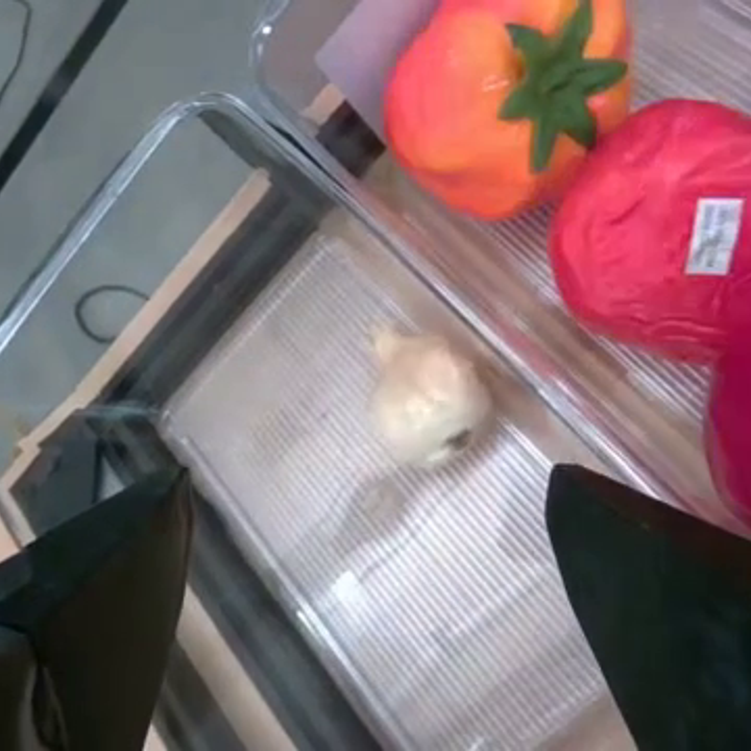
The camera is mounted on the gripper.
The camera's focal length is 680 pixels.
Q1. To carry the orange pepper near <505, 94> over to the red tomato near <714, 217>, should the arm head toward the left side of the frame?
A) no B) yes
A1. A)

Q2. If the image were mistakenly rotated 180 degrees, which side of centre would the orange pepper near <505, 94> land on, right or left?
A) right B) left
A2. B)

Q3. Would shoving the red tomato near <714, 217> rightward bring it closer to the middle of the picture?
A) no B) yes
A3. A)

